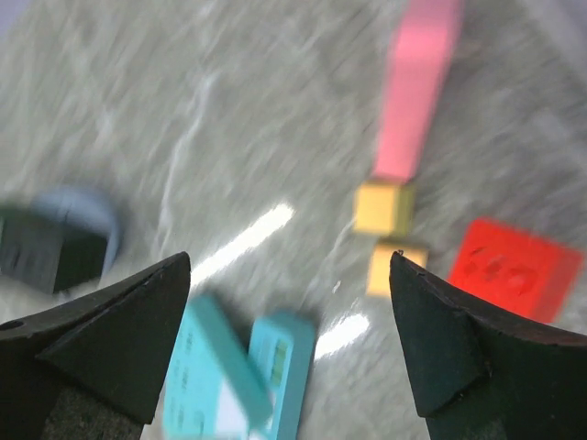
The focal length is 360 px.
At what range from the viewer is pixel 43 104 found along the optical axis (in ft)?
1.280

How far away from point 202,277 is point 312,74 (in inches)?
8.88

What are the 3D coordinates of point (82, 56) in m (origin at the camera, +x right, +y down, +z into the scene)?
(-0.228, -0.169, 0.373)

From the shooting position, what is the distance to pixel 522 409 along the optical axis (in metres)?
0.061

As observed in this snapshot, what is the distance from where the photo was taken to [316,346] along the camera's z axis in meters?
0.352

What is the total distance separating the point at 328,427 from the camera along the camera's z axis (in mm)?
360

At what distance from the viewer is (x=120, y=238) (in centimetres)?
38.8

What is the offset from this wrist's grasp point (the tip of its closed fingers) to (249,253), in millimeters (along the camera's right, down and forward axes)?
(-46, 16, 207)

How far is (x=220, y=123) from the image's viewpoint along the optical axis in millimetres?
347

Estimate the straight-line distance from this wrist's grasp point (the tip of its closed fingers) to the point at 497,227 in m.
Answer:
0.176

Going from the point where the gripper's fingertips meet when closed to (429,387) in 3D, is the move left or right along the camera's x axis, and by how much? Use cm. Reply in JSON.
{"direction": "right", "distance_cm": 4.2}

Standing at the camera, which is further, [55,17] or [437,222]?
[55,17]

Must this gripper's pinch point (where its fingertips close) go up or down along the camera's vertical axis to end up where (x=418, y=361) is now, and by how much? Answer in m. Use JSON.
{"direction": "down", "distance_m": 0.026}

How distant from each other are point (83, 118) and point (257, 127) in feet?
0.643

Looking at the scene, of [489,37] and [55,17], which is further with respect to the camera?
[55,17]

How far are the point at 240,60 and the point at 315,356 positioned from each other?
0.293m

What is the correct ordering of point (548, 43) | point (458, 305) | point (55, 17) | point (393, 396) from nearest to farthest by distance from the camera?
point (458, 305)
point (548, 43)
point (393, 396)
point (55, 17)

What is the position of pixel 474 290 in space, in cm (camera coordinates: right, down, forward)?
(12.6, 5.2, 25.8)

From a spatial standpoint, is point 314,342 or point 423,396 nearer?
point 423,396

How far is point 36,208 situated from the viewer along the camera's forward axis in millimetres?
358

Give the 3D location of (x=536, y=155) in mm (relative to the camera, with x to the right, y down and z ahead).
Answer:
(192, -51, 290)

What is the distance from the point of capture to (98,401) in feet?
0.280

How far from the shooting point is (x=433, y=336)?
9.9 centimetres

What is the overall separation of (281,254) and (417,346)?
244 mm

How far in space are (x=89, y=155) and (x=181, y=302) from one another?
0.320 meters

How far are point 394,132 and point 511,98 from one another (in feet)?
0.393

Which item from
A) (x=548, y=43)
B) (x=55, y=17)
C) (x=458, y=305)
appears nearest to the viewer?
(x=458, y=305)
